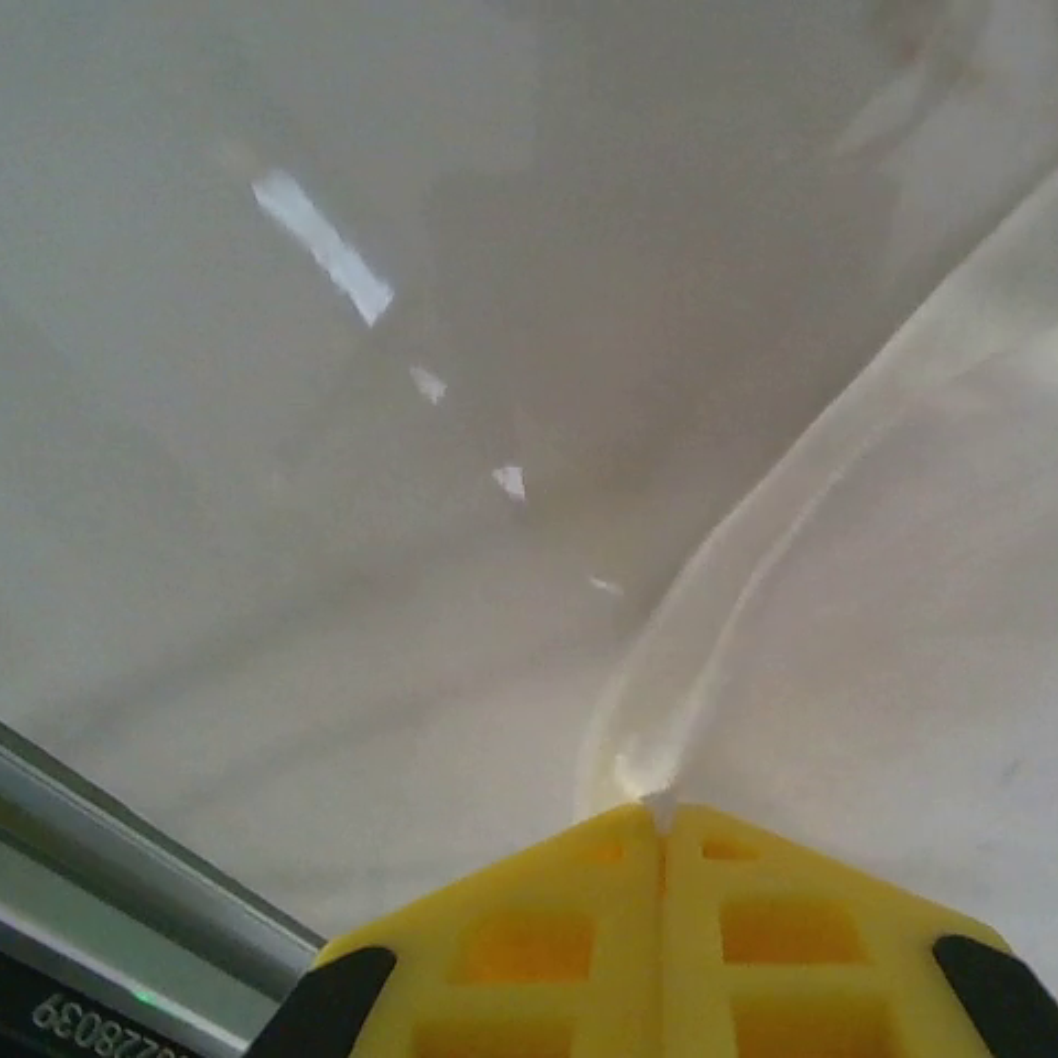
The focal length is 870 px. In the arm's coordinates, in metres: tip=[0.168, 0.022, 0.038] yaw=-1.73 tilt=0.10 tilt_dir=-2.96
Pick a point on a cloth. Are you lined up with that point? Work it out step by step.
Cloth: pixel (1048, 662)
Where the gripper would land: (658, 702)
Gap right in the picture ≈ 0.050 m
Gap up in the picture ≈ 0.007 m
Picture right, in the arm's axes = (cos(yaw), sin(yaw)) = (cos(-1.73), sin(-1.73)) = (-0.159, -0.987)
Picture up, in the arm's axes = (-sin(yaw), cos(yaw)) = (0.987, -0.159)
Move = gap right * picture right + gap up * picture up = 0.050 * (-0.159, -0.987) + 0.007 * (0.987, -0.159) = (-0.001, -0.050) m
Target = tip + move = (0.168, 0.022) + (-0.001, -0.050) = (0.167, -0.028) m
Distance to move = sqrt((-0.001)^2 + (-0.050)^2) = 0.050 m
Lined up (within 0.02 m)? 0.050 >= 0.02, so no
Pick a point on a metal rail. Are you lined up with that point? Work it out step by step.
Metal rail: pixel (78, 838)
Where the gripper would land: (658, 702)
Gap right in the picture ≈ -0.089 m
Gap up in the picture ≈ -0.027 m
Picture right, in the arm's axes = (cos(yaw), sin(yaw)) = (cos(-1.73), sin(-1.73)) = (-0.159, -0.987)
Picture up, in the arm's axes = (-sin(yaw), cos(yaw)) = (0.987, -0.159)
Move = gap right * picture right + gap up * picture up = -0.089 * (-0.159, -0.987) + (-0.027) * (0.987, -0.159) = (-0.012, 0.092) m
Target = tip + move = (0.168, 0.022) + (-0.012, 0.092) = (0.156, 0.114) m
Distance to move = sqrt((-0.012)^2 + 0.092^2) = 0.093 m
Lined up (within 0.02 m)? 0.093 >= 0.02, so no
